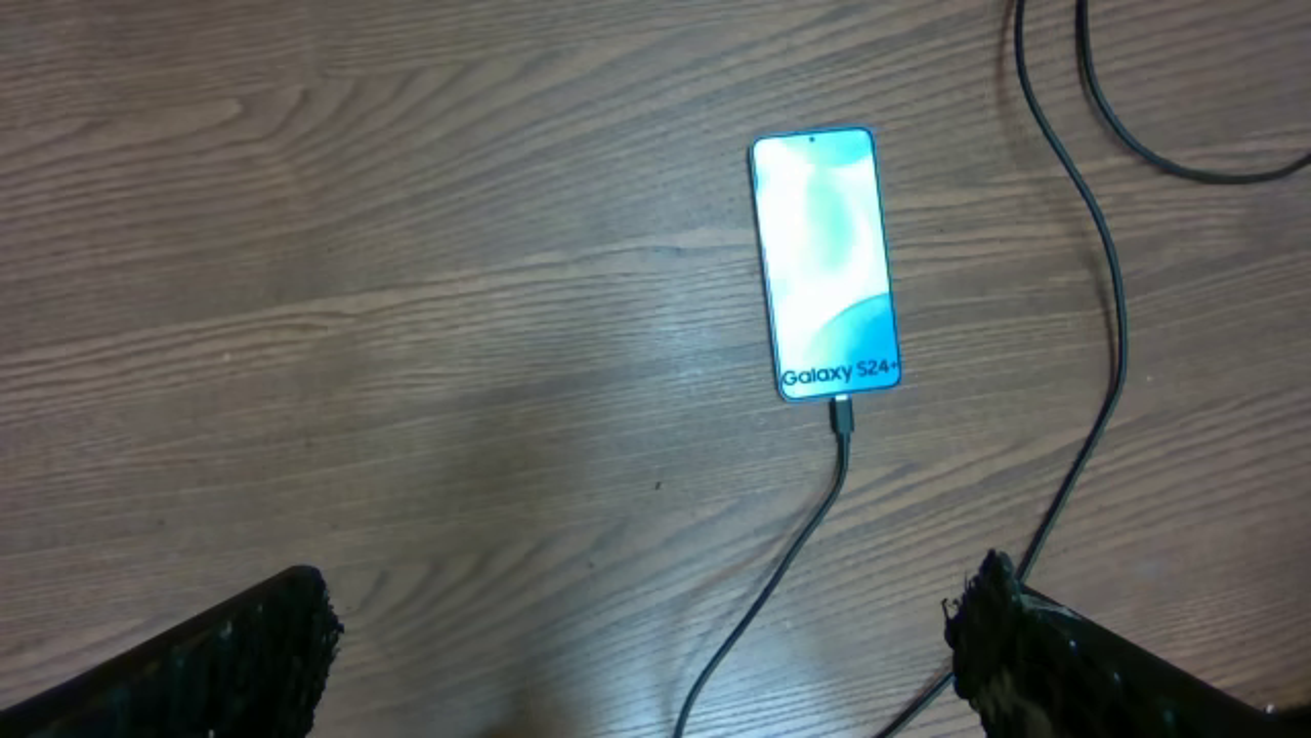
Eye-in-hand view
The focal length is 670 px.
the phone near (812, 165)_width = 7 centimetres
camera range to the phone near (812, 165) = 40 centimetres
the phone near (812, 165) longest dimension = 16 centimetres
